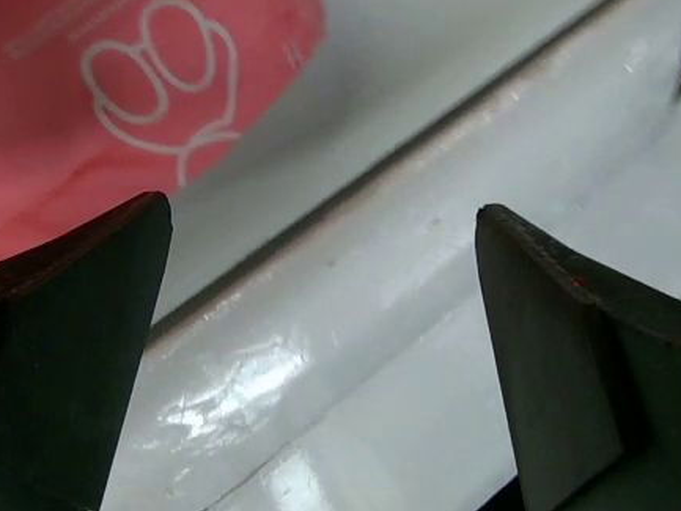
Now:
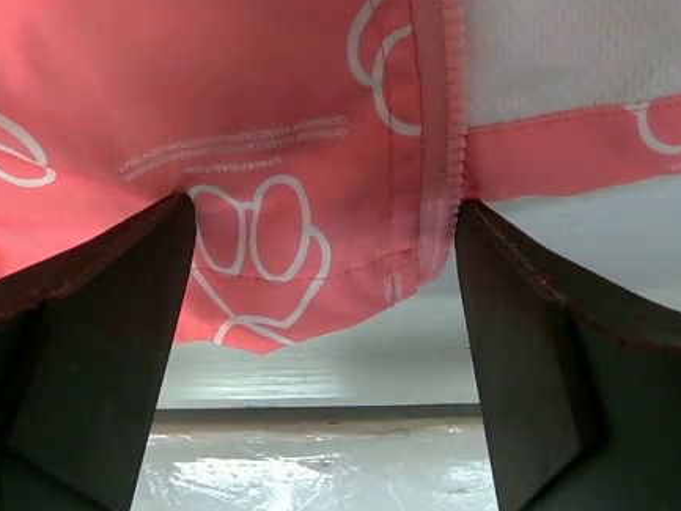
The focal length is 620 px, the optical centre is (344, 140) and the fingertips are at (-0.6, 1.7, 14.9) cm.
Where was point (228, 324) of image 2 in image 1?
[182, 159]
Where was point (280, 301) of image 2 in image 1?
[213, 102]
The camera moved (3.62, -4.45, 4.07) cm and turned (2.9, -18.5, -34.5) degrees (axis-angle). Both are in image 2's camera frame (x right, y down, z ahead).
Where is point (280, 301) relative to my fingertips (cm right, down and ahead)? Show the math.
Same point in image 1: (213, 102)
Lens distortion: small
Without the rotation = (213, 102) rotated by (-2.9, 18.5, 34.5) degrees = (439, 124)
Disparity in y = 124 - 301 = -177 px
Pixels from centre = 124 - 140 = -16 px
Depth = (focal length * move down - pixels from centre * move ahead) / disparity = (620 * (-4.45) - (-16) * 4.07) / (-177) = (-2759 - (-65.12)) / (-177) = -2693.88 / (-177) = 15.2 cm
Right of the camera = (x - centre x) * depth / focal length = (280 - 344) * 15.2 / 620 = -1.6 cm
Down from the camera = (y - centre y) * depth / focal length = (301 - 140) * 15.2 / 620 = 3.9 cm
From the fingertips = (right, down, depth) - fingertips = (-1.6, 3.9, 15.2) - (-0.6, 1.7, 14.9) = (-1.0, 2.2, 0.3) cm
Would the fingertips close on that exact spot? maybe
